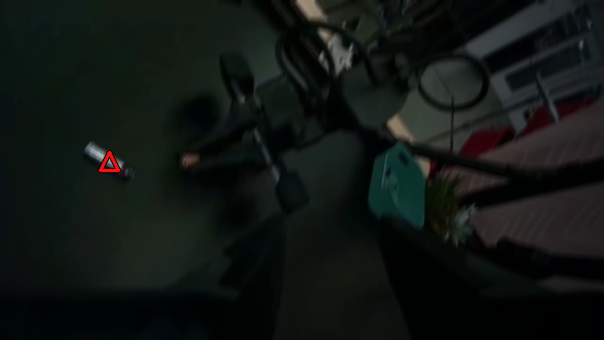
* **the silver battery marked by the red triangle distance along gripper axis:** 16.5 cm
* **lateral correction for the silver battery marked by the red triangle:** Left by 18.8 cm
